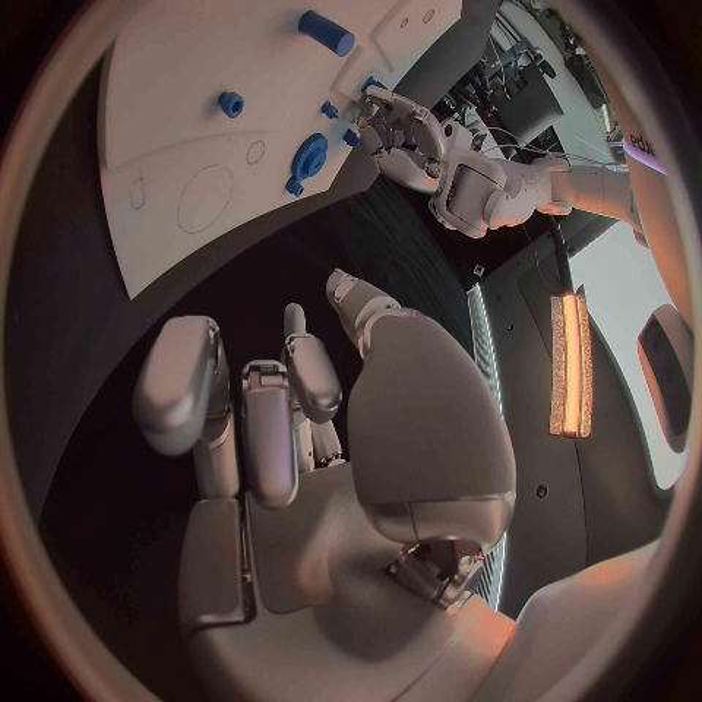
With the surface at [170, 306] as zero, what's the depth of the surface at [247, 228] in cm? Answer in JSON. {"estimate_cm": 6.4}
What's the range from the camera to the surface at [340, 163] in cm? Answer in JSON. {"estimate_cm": 32.6}
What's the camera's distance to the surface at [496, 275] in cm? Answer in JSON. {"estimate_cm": 209.7}
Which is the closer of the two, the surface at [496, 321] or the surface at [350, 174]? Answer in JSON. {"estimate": "surface at [350, 174]"}
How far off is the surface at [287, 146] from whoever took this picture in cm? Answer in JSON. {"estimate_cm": 18.0}
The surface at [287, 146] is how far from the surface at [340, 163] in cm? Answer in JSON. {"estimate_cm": 19.0}
